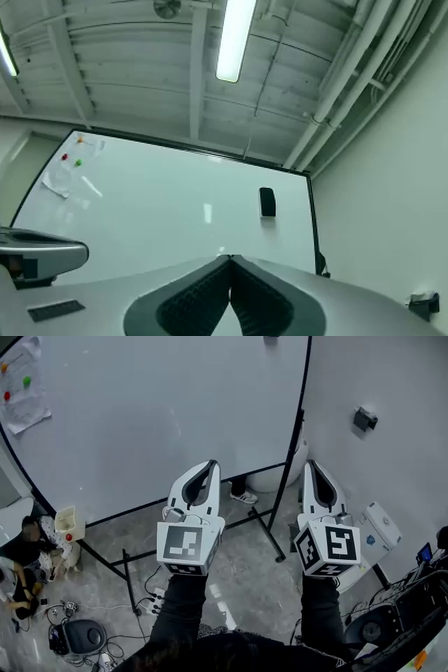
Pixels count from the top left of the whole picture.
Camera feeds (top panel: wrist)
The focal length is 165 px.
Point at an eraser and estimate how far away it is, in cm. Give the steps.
Position in the image: (268, 201)
Edge pixels: (267, 187), (267, 218)
Apparent span = 218 − 187 = 31 px
True span ≈ 11.4 cm
Depth = focal length × true span ÷ apparent span = 165 × 11.4 ÷ 31 = 60.7 cm
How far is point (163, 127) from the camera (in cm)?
216.3
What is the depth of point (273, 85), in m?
1.568
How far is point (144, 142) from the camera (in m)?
0.683
